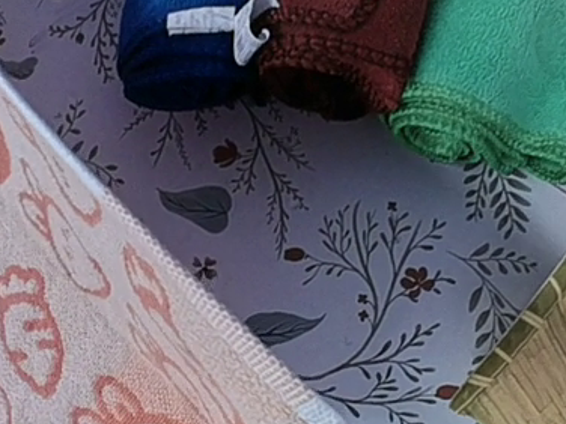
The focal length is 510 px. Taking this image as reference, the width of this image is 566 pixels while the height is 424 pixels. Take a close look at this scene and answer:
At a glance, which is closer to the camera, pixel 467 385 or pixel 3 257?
pixel 467 385

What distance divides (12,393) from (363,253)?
0.574 feet

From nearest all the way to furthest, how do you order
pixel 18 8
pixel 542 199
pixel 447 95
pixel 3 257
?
pixel 447 95 → pixel 542 199 → pixel 3 257 → pixel 18 8

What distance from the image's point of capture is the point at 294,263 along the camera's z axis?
0.21 meters

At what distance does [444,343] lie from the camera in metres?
0.20

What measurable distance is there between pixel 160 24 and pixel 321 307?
12.4cm

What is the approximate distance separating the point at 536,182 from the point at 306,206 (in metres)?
0.10

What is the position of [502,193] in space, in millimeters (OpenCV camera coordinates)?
(92, -8, 203)

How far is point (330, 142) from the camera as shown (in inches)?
8.49

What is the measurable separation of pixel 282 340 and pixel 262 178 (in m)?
0.07

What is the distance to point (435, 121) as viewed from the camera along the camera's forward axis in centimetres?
16.7

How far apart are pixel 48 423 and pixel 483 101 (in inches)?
8.81

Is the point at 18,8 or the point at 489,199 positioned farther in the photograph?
the point at 18,8

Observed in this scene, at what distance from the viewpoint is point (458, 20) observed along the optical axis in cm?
16.0

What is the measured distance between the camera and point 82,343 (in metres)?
0.21

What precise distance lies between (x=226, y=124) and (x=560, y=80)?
139 mm

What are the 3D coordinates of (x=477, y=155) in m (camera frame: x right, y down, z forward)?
(0.075, -0.022, 0.187)

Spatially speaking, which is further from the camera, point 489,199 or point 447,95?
point 489,199

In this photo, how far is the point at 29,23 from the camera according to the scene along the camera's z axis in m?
0.25

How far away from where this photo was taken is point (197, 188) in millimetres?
218

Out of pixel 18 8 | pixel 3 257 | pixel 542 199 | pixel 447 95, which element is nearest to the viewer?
pixel 447 95

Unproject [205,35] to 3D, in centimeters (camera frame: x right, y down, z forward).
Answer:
(-2.8, -6.0, 16.8)

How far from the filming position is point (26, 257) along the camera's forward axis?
21.9 centimetres
